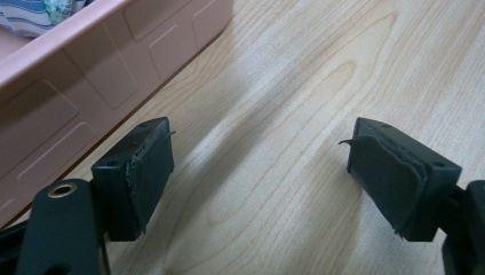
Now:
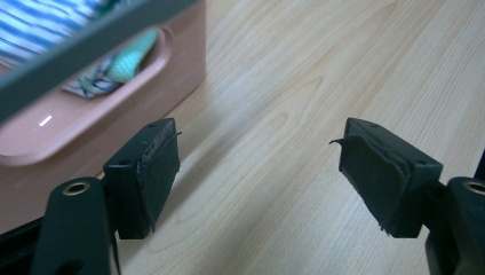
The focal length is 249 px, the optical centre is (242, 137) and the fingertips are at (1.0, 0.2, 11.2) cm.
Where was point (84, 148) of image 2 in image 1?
[50, 106]
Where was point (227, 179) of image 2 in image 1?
[278, 156]
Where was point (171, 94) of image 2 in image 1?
[187, 31]
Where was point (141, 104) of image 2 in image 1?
[141, 38]
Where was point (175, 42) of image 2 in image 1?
out of view
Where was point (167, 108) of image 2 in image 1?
[184, 58]
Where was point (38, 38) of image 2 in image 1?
out of view
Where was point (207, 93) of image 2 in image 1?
[237, 39]
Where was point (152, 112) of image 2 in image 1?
[161, 58]
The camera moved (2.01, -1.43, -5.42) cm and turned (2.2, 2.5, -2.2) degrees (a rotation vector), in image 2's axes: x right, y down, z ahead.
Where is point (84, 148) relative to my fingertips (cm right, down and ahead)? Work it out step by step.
Match in image 1: (50, 106)
Lens distortion: small
Corrected for the turn = (50, 106) rotated by (-2.2, -2.5, 2.2) degrees = (34, 107)
Disparity in x = 34 − 84 = -50 px
Pixels from centre = 34 − 242 = -208 px
Depth = (focal length × move right − pixels from centre × move ahead) / disparity = (249 × 2.01 − (-208) × (-5.42)) / (-50) = (500.49 − 1127.36) / (-50) = -626.87 / (-50) = 12.5 cm
Right of the camera = (x − centre x) × depth / focal length = (84 − 242) × 12.5 / 249 = -7.9 cm
Down from the camera = (y − centre y) × depth / focal length = (148 − 137) × 12.5 / 249 = 0.6 cm
Offset = (right, down, depth) − fingertips = (-7.9, 0.6, 12.5) − (1.0, 0.2, 11.2) = (-8.9, 0.4, 1.3) cm
Between the fingers? no
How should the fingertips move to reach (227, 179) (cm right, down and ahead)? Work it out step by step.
Match in image 1: (278, 156)
Lens distortion: small
Corrected for the turn = (278, 156) rotated by (-2.2, -2.5, 2.2) degrees = (266, 167)
Disparity in x = 266 − 227 = 39 px
Pixels from centre = 266 − 242 = 24 px
Depth = (focal length × move right − pixels from centre × move ahead) / disparity = (249 × 2.01 − 24 × (-5.42)) / 39 = (500.49 − (-130.08)) / 39 = 630.57 / 39 = 16.2 cm
Right of the camera = (x − centre x) × depth / focal length = (227 − 242) × 16.2 / 249 = -1.0 cm
Down from the camera = (y − centre y) × depth / focal length = (179 − 137) × 16.2 / 249 = 2.7 cm
Offset = (right, down, depth) − fingertips = (-1.0, 2.7, 16.2) − (1.0, 0.2, 11.2) = (-2.0, 2.5, 5.0) cm
Between the fingers? no
